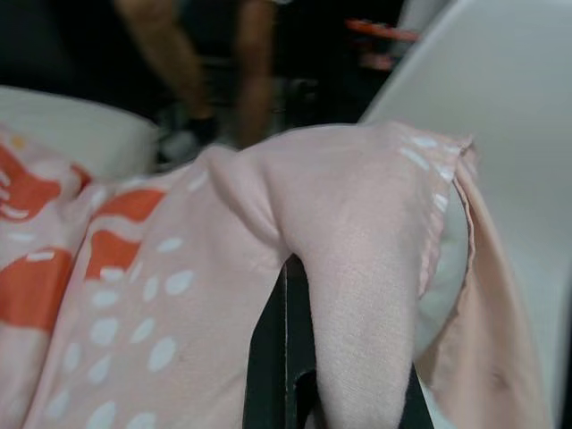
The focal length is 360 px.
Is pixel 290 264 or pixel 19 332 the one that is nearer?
pixel 290 264

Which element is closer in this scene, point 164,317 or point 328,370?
point 328,370

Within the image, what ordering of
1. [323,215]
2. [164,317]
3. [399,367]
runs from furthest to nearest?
[164,317], [323,215], [399,367]

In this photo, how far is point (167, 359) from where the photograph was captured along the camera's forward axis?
0.116 m

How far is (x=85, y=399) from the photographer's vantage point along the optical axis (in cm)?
12.4

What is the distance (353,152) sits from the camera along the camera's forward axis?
12.6cm

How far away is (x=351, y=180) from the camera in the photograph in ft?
0.347

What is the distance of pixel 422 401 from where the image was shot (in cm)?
5.9

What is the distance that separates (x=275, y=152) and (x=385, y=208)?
61 millimetres

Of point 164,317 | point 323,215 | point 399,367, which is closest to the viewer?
point 399,367

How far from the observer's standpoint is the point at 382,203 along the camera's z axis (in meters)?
0.095

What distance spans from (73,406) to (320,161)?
0.120m

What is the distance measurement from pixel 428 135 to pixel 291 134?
0.058m

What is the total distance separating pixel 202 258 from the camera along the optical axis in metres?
0.137

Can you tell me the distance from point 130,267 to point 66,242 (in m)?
0.050

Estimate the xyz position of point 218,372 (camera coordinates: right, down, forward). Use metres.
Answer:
(-0.019, 0.046, 0.102)

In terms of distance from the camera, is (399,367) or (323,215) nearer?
(399,367)

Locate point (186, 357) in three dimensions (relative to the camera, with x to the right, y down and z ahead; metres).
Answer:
(-0.031, 0.046, 0.112)

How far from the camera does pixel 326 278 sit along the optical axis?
0.075 m

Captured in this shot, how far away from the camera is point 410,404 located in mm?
59

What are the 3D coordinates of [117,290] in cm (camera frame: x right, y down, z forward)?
(-7.2, 3.5, 15.7)

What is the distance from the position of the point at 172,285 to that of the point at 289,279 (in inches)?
2.88

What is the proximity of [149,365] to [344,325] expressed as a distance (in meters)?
0.081
